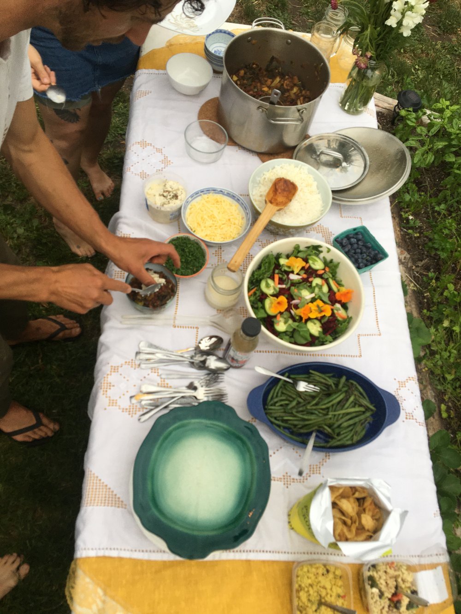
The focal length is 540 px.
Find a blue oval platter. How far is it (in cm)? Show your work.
Pixel: (369, 388)
Edges: (249, 395), (399, 411)
Size in the image = sqrt((399 - 249)^2 + (411 - 395)^2) = 151 px
Physical size: about 34.1 cm
Distance = focal length * physical size / size in the image = 540 * 34.1 / 151 = 121.9 cm
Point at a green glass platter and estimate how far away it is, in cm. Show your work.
Pixel: (200, 479)
Edges: (184, 558), (217, 401)
Size in the image = sqrt((217 - 184)^2 + (558 - 401)^2) = 160 px
Physical size: about 32.6 cm
Distance = focal length * physical size / size in the image = 540 * 32.6 / 160 = 110.0 cm
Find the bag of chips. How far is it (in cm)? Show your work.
Pixel: (349, 517)
Edges: (291, 510), (402, 523)
Size in the image = sqrt((402 - 291)^2 + (523 - 510)^2) = 112 px
Physical size: about 21.4 cm
Distance = focal length * physical size / size in the image = 540 * 21.4 / 112 = 103.2 cm
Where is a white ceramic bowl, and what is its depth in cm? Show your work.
Pixel: (342, 274)
Edges: (259, 252), (360, 318)
Size in the image = sqrt((360 - 259)^2 + (318 - 252)^2) = 121 px
Physical size: about 29.2 cm
Distance = focal length * physical size / size in the image = 540 * 29.2 / 121 = 130.3 cm
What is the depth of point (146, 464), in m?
1.075
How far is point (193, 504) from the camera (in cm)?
106.8
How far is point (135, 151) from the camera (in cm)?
151.8
